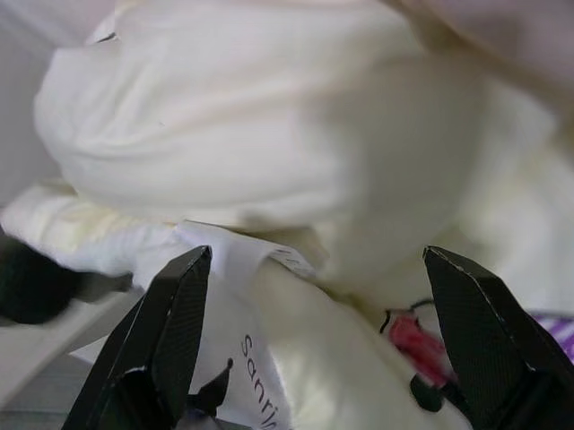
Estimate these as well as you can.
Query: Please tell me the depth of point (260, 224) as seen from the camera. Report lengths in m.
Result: around 0.153 m
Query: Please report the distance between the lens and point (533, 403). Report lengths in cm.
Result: around 6.9 cm
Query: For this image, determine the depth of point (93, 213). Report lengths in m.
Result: around 0.212 m
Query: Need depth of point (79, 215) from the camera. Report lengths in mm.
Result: around 217 mm
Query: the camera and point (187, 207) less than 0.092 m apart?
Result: no
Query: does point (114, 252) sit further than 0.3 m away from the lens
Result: no
